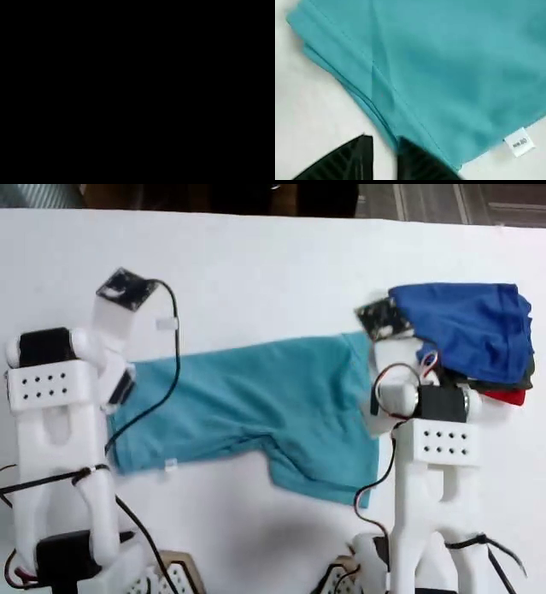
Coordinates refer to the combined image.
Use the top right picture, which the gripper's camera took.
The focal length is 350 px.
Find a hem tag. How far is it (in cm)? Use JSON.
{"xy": [520, 142], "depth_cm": 22.5}
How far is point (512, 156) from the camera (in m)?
0.228
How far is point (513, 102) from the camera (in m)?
0.220
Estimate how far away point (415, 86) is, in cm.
22.5
